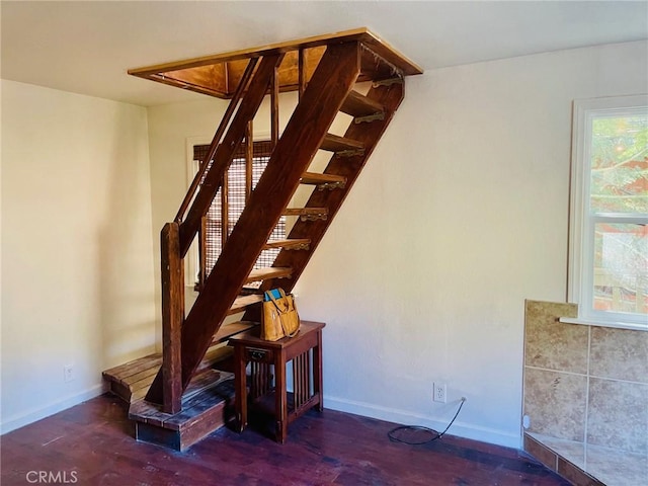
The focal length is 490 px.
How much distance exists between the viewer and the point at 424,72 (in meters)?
3.07

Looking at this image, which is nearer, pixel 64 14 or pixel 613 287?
pixel 64 14

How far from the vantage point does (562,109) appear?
8.90 feet

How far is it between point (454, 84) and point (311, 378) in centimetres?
222

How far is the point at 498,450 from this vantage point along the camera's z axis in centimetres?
292

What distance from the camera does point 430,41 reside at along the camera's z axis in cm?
250

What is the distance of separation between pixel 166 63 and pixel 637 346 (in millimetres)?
3079

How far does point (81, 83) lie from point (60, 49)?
0.75 meters

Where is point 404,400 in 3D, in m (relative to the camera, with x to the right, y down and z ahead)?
(0.54, 1.06, 3.26)

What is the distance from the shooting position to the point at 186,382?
3.11m

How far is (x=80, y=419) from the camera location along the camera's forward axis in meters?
3.39

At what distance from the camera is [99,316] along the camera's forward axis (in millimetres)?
3855

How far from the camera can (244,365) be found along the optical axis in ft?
10.3

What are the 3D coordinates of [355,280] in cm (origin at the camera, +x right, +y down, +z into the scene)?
(22, 27, 339)

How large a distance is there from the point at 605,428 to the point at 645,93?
5.94 feet

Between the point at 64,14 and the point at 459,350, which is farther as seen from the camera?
the point at 459,350

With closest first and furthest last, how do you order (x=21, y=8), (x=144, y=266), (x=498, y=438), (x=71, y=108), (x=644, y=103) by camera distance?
(x=21, y=8)
(x=644, y=103)
(x=498, y=438)
(x=71, y=108)
(x=144, y=266)

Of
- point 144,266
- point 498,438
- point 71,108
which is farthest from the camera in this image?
point 144,266

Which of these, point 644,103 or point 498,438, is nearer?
point 644,103

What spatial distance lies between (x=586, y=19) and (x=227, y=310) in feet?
7.85

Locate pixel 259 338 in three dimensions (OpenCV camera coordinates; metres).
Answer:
(-0.41, 0.61, 3.10)

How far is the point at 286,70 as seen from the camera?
10.7 feet

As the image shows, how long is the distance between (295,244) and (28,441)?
2.09 metres
